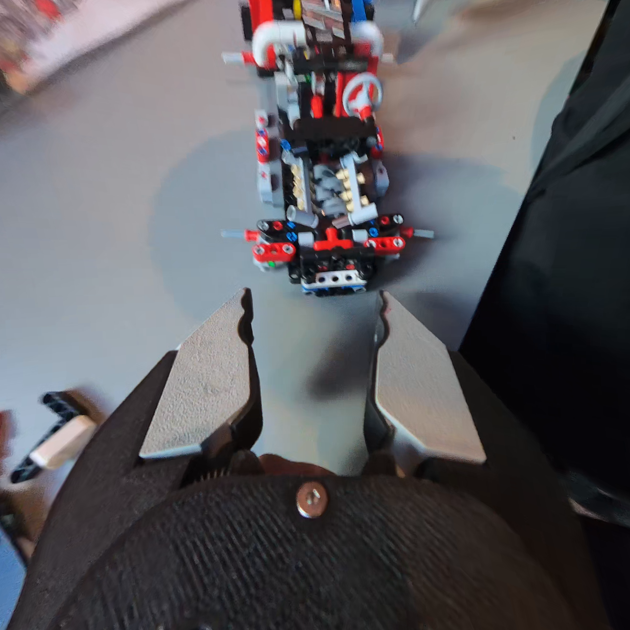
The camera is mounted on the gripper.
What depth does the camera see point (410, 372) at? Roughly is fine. 8 centimetres
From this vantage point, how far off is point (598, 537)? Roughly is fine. 16 centimetres
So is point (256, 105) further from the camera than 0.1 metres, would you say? Yes
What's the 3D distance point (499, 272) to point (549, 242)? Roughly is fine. 3 centimetres
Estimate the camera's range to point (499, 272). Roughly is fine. 20 centimetres
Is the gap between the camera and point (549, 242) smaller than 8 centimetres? No
